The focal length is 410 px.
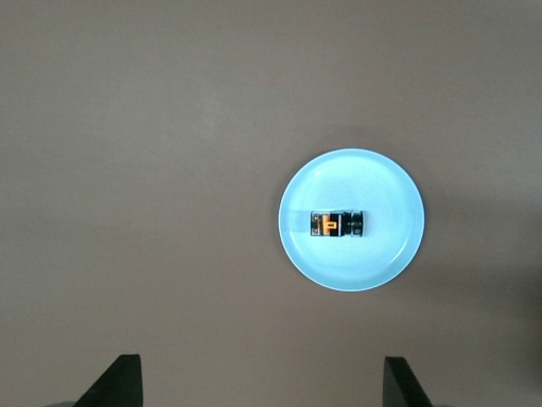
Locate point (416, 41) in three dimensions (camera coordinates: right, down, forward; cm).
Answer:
(17.9, -19.9, 50.7)

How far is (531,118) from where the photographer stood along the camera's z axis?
49.3cm

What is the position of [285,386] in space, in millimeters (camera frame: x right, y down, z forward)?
(22, 264, 578)

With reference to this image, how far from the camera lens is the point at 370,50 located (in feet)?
1.694

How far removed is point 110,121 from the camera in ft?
1.902

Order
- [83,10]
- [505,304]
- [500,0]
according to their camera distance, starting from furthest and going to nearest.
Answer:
[83,10] > [505,304] > [500,0]

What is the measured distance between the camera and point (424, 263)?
0.531 meters

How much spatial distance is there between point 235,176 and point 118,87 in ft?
0.660

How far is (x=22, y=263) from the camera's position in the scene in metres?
0.624

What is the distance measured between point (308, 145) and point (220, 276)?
217mm

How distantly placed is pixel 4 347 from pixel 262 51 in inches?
23.35

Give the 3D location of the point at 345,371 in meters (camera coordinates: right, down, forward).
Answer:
(0.105, 0.236, 0.562)

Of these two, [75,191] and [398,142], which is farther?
[75,191]

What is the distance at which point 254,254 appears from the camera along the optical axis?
1.859 feet

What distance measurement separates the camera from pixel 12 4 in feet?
1.919

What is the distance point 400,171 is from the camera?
509mm

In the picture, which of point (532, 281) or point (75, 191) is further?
point (75, 191)

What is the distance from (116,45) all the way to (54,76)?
0.330 ft

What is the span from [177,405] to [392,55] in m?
0.577

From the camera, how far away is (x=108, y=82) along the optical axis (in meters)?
0.575

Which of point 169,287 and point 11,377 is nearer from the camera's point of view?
point 169,287

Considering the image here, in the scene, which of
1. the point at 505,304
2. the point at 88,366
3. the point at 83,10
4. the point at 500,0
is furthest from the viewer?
the point at 88,366

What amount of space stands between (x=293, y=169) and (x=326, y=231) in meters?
0.096
